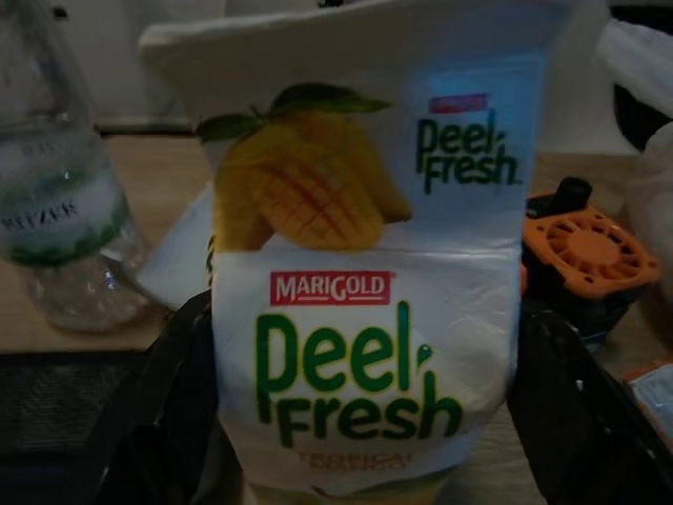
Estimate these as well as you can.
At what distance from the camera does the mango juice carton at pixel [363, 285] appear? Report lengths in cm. Somewhere near 7.9 cm.
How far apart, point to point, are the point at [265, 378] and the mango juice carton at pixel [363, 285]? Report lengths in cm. My estimate is 2.5 cm.
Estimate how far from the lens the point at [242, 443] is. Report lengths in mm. It's roughly 89 mm from the lens.
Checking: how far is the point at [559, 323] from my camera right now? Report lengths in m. Maybe 0.079 m.
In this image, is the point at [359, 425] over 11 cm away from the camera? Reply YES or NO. NO
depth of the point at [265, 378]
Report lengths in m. I'd say 0.079 m.
